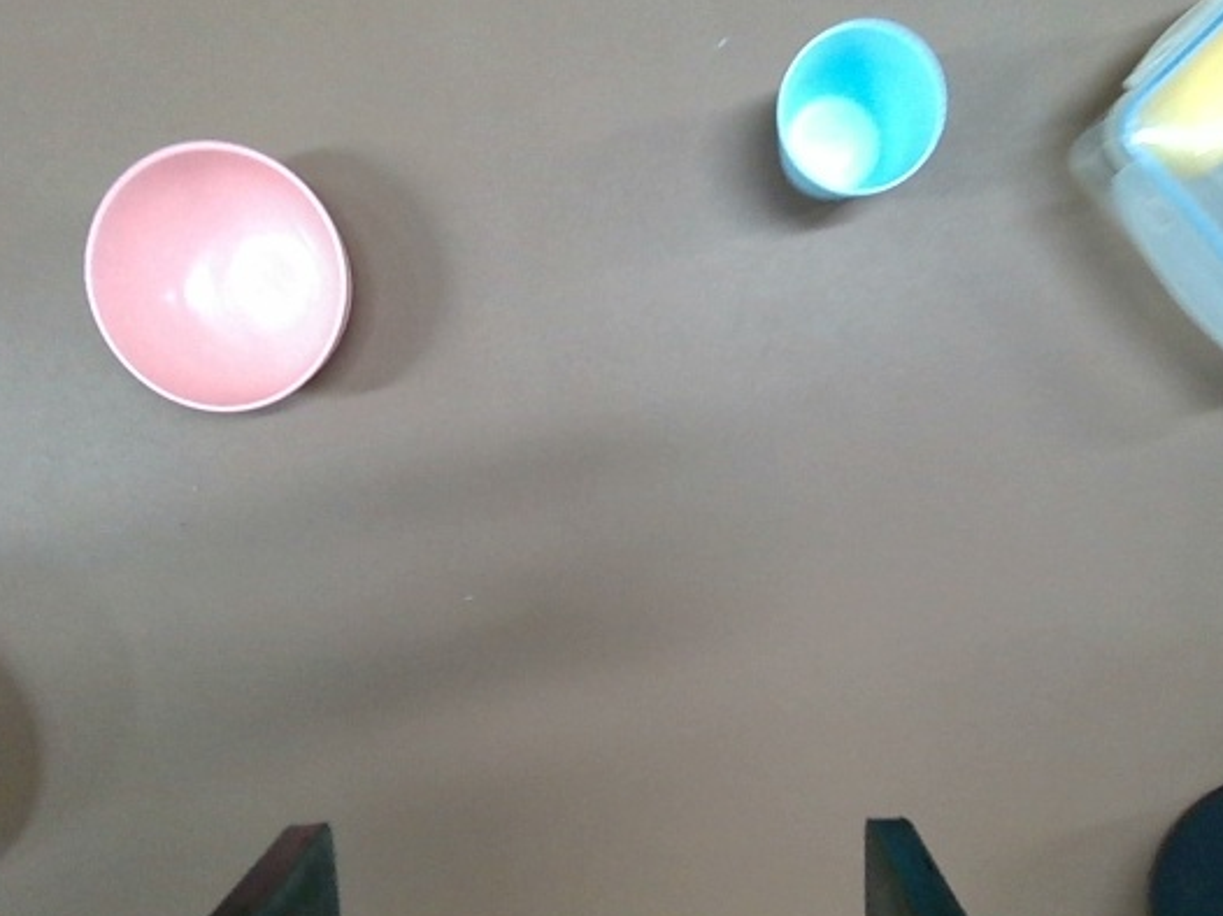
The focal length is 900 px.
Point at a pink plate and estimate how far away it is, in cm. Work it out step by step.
Pixel: (217, 263)
Opposite edges: (127, 366), (306, 187)
Size in the image = sqrt((306 - 127)^2 + (366 - 187)^2) = 253 px
Actual size: about 13.5 cm
Distance = focal length * actual size / size in the image = 900 * 13.5 / 253 = 48.0 cm
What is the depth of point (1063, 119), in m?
0.482
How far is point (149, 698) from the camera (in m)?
0.554
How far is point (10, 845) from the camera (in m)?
0.573
